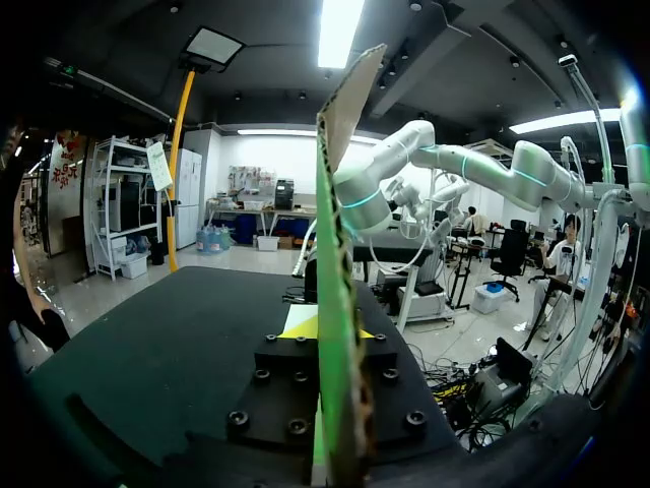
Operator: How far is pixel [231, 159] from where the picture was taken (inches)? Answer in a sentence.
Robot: The distance between the lens and pixel [231, 159] is 182.4 in.
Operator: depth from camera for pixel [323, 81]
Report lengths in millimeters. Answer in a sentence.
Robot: The range from the camera to pixel [323, 81] is 3364 mm.
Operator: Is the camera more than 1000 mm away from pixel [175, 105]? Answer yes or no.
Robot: Yes.
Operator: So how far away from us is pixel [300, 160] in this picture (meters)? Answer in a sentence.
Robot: The estimated depth of pixel [300, 160] from the camera is 4.717 m.
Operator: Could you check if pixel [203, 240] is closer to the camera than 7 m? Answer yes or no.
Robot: Yes.
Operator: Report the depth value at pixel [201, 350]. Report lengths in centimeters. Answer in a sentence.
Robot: From the lens, pixel [201, 350] is about 29.3 cm away.
